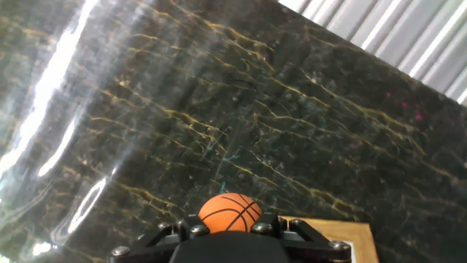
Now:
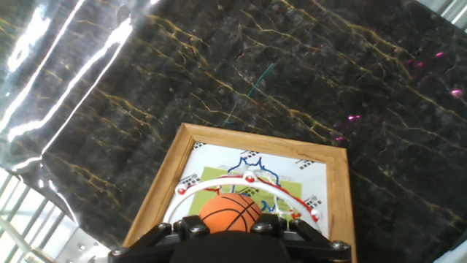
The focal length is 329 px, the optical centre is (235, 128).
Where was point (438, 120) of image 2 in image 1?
[455, 191]
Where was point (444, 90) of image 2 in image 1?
[456, 162]
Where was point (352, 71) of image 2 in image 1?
[367, 151]
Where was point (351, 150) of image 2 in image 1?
[373, 224]
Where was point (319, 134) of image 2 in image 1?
[342, 211]
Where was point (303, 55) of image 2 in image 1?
[319, 138]
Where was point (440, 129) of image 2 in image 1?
[456, 199]
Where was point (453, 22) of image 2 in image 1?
[459, 101]
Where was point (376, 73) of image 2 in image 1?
[390, 151]
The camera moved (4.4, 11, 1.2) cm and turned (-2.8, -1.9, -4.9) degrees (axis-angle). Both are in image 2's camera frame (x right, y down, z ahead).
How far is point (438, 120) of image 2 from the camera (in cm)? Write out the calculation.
Same point in image 1: (455, 191)
Lens distortion: small
Corrected for the turn = (455, 191) rotated by (2.8, 1.9, 4.9) degrees = (463, 195)
Disparity in y = 195 - 120 = 75 px
Pixels from centre = 195 - 128 = 67 px
Depth = (focal length * move down - pixels from centre * move ahead) / disparity = (329 * 11 - 67 * 1.2) / 75 = (3619 - 80.4) / 75 = 3538.6 / 75 = 47.2 cm
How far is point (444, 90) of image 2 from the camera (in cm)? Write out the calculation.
Same point in image 1: (456, 162)
Lens distortion: small
Corrected for the turn = (456, 162) rotated by (2.8, 1.9, 4.9) degrees = (468, 166)
Disparity in y = 166 - 90 = 76 px
Pixels from centre = 166 - 128 = 38 px
Depth = (focal length * move down - pixels from centre * move ahead) / disparity = (329 * 11 - 38 * 1.2) / 76 = (3619 - 45.6) / 76 = 3573.4 / 76 = 47.0 cm
